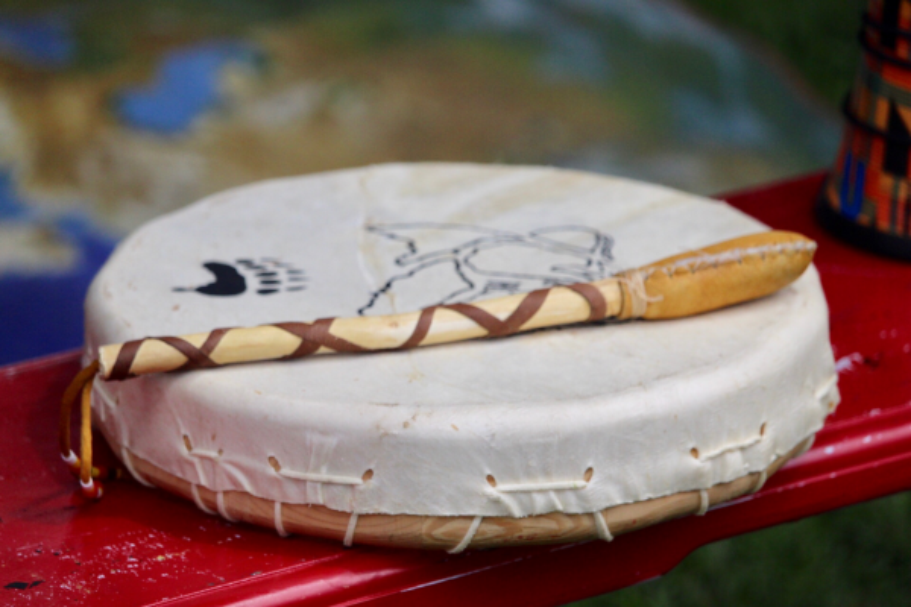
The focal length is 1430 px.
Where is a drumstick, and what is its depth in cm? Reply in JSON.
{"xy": [494, 316], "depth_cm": 67.8}
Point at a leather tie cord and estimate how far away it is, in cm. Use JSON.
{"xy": [84, 434], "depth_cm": 65.7}
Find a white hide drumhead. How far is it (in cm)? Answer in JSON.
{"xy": [469, 389], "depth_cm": 64.2}
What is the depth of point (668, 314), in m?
0.696
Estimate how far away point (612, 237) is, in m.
0.799
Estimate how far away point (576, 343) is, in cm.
68.1
